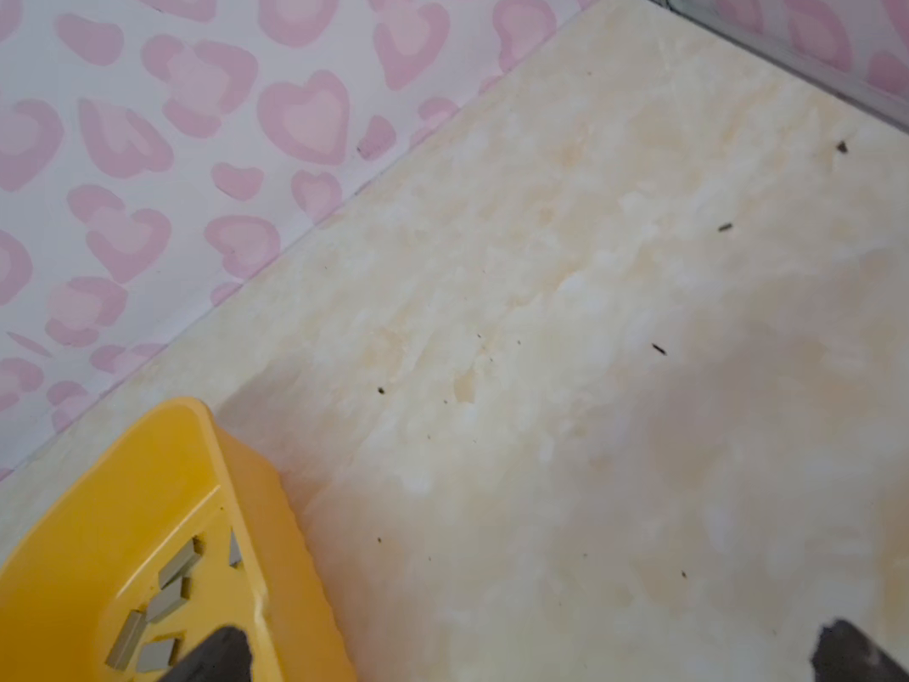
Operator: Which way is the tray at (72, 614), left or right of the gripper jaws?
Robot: From the hand's current position, the tray at (72, 614) is to the left.
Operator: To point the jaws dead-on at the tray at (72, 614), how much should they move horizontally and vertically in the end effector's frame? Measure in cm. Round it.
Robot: The alignment correction needed for the tray at (72, 614) in the tool frame is 26 cm to the left and 19 cm down.
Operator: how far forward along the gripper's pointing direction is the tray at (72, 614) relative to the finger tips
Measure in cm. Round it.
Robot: For the fingertips to be even with the tray at (72, 614), the arm must advance 16 cm.
